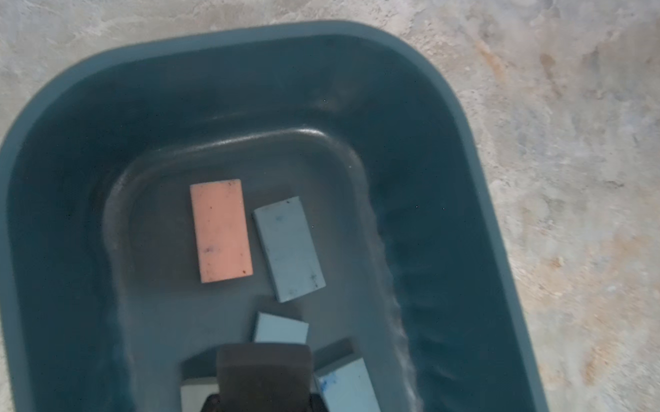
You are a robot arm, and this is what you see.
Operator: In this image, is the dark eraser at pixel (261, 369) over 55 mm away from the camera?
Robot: yes
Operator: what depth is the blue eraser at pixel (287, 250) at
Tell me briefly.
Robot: 162 mm from the camera.
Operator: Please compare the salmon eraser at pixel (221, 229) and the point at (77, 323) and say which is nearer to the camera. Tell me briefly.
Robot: The point at (77, 323) sits closer.
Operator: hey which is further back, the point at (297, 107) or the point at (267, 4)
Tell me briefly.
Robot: Probably the point at (267, 4).
